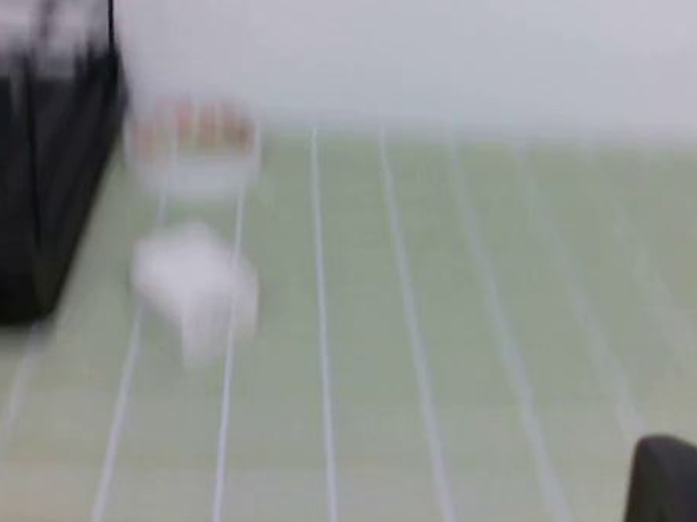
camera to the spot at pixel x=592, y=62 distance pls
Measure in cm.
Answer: It's 67.3 cm away.
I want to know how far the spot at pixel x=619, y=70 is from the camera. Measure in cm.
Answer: Depth: 67.7 cm.
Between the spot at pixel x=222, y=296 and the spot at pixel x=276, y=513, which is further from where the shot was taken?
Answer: The spot at pixel x=222, y=296 is farther.
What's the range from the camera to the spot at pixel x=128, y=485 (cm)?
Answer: Roughly 39.2 cm from the viewpoint.
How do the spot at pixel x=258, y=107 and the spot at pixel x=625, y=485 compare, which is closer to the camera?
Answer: Closer: the spot at pixel x=625, y=485
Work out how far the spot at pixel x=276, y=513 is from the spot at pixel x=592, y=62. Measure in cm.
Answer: Best guess: 42.8 cm.
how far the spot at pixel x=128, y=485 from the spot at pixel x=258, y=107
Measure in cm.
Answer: I get 35.6 cm.
